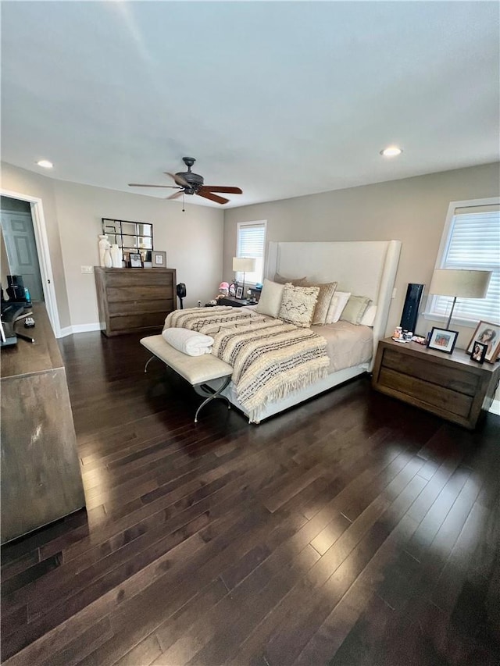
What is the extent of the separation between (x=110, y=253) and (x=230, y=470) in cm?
404

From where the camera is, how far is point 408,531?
1.52 meters

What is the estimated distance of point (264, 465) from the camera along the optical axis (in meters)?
1.94

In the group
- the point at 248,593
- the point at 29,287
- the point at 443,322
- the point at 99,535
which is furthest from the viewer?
the point at 29,287

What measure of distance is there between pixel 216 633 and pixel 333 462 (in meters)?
1.22

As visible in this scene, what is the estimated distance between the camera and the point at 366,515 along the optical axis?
5.25 feet

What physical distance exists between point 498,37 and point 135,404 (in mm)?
3323

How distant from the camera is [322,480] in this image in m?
1.84

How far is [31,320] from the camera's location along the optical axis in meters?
2.12

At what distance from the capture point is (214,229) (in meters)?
5.94

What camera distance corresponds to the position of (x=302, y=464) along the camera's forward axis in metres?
1.97

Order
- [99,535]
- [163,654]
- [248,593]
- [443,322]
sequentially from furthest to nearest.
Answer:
[443,322] > [99,535] > [248,593] > [163,654]

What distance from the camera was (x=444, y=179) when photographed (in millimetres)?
2879

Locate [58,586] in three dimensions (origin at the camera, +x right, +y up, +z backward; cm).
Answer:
(-85, -113, -120)

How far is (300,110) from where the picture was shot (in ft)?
5.97

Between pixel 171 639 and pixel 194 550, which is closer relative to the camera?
pixel 171 639

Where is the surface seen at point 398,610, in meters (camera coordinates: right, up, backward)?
(0.65, -1.22, -1.18)

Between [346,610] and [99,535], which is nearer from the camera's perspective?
[346,610]

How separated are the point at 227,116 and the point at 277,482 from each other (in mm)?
2601

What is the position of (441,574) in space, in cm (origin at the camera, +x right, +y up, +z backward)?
(95, -119, -133)

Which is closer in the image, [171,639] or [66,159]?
[171,639]

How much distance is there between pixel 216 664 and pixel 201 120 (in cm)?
302

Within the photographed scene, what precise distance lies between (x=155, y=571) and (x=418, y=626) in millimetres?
1165
